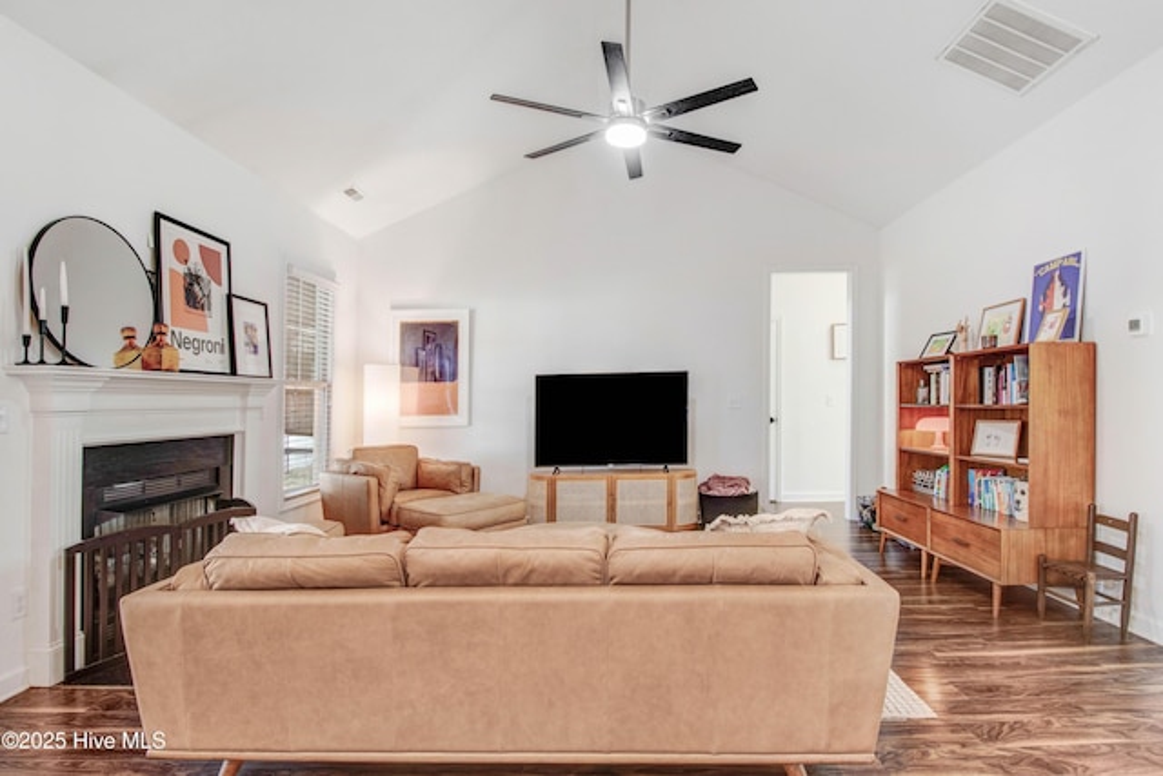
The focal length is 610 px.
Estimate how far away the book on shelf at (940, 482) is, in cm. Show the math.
Edges: (942, 465), (940, 499)
Real span ≈ 23.2 cm
Apparent span = √((942 - 940)² + (499 - 465)²) = 34 px
Distance from the camera = focal length × real span / apparent span = 610 × 23.2 / 34 = 416.2 cm
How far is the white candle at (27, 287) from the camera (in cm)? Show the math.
Edges: (26, 251), (26, 335)
Real span ≈ 35.2 cm
Apparent span = 335 - 251 = 84 px
Distance from the camera = focal length × real span / apparent span = 610 × 35.2 / 84 = 255.6 cm
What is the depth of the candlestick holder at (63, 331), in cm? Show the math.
Edges: (65, 304), (63, 365)
Real span ≈ 26.7 cm
Apparent span = √((65 - 63)² + (365 - 304)²) = 61 px
Distance from the camera = focal length × real span / apparent span = 610 × 26.7 / 61 = 267.0 cm
